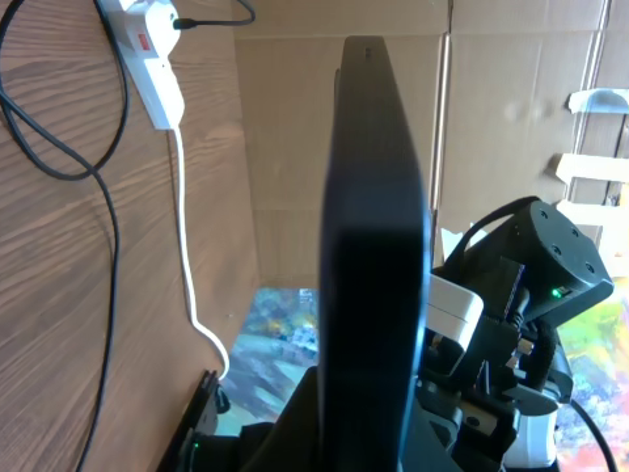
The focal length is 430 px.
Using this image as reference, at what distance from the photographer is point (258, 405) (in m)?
1.242

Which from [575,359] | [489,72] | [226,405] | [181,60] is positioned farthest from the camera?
[575,359]

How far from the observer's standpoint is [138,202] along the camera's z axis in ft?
1.664

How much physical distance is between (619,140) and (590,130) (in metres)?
0.067

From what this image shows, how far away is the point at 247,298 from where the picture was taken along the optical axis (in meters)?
0.955

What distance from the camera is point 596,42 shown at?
79.2cm

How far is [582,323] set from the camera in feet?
3.393

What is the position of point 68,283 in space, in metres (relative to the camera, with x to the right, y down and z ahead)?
(-0.219, 0.043, 0.390)

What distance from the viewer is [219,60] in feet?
2.570

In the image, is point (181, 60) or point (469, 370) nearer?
point (469, 370)

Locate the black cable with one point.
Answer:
(47, 146)

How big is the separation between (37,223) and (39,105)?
9.7 cm

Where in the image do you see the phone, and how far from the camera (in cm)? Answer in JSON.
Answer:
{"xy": [374, 223], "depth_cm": 4.9}

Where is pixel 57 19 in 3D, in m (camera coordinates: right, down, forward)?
(-0.222, -0.187, 0.376)

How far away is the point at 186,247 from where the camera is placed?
2.111 feet

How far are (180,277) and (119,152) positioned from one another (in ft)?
0.691

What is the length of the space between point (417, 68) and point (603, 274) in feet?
2.343

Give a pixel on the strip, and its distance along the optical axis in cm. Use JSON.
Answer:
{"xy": [148, 54], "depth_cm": 45.5}

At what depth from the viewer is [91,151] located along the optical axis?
42.4cm

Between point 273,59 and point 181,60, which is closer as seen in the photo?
point 181,60
